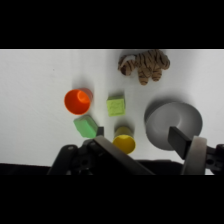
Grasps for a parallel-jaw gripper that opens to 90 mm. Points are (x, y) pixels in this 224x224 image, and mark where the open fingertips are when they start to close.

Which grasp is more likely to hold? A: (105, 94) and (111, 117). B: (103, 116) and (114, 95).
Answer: A

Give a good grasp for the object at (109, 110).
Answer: [[105, 106], [127, 103]]

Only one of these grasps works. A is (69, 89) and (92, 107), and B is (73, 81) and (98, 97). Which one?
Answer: A

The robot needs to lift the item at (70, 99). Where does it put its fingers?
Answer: [[70, 89], [89, 110]]

